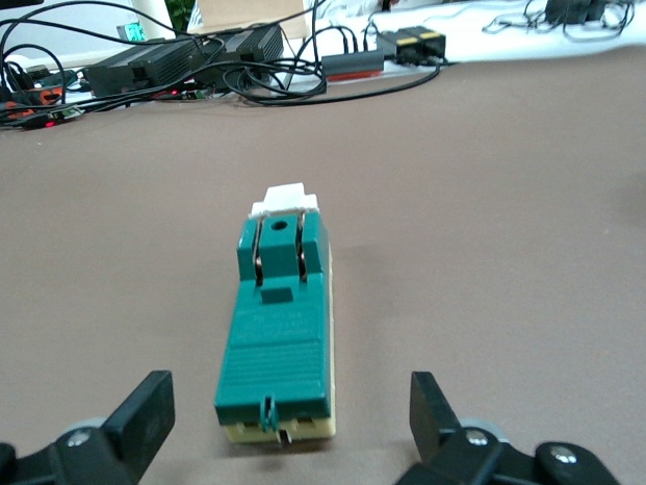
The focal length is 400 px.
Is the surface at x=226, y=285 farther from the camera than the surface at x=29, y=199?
No.
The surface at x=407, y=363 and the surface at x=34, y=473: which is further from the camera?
surface at x=407, y=363
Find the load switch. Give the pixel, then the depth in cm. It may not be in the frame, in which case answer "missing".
x=279, y=336, 17.2 centimeters
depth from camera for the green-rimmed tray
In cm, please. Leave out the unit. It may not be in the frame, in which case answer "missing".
missing
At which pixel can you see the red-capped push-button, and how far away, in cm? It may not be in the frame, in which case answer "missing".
missing
